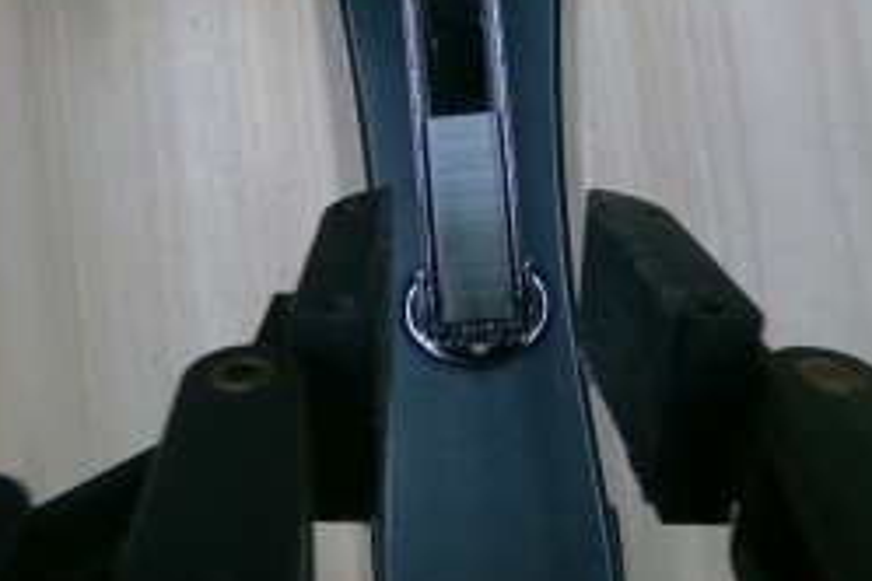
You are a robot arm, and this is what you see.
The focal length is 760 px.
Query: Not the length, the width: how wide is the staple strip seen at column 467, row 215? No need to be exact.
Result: 11 mm
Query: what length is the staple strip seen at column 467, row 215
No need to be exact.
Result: 34 mm
